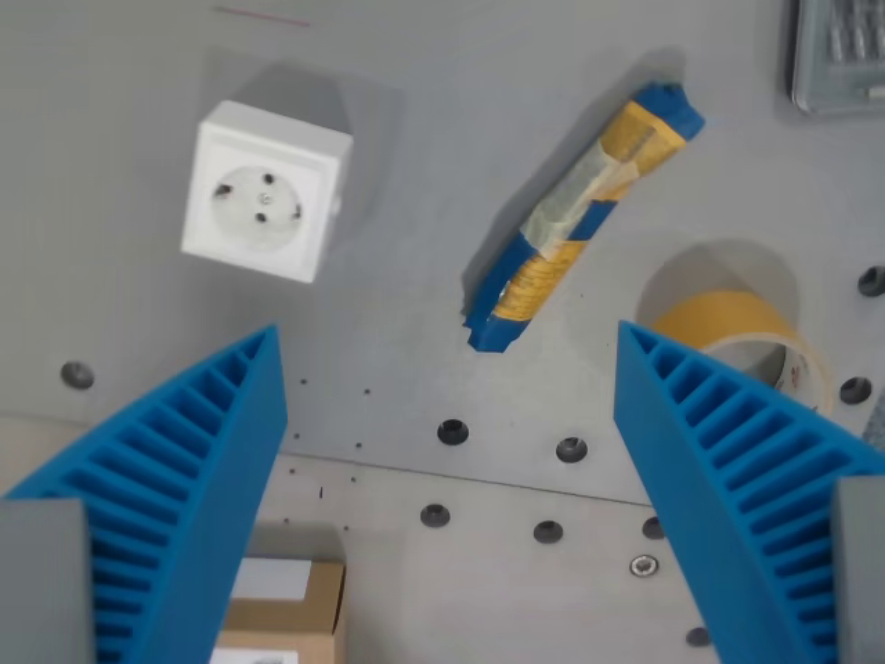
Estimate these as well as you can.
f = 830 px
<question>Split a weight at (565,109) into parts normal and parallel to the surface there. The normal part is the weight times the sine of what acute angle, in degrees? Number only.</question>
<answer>90</answer>
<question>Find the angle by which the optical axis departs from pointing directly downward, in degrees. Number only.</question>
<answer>25</answer>
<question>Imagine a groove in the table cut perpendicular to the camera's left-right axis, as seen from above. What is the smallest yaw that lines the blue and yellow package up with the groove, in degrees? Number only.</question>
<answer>35</answer>
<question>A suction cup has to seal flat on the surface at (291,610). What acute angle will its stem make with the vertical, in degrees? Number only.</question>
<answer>90</answer>
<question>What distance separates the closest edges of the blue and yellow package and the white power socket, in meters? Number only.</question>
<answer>0.08</answer>
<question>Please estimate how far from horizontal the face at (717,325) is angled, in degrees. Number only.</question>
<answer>90</answer>
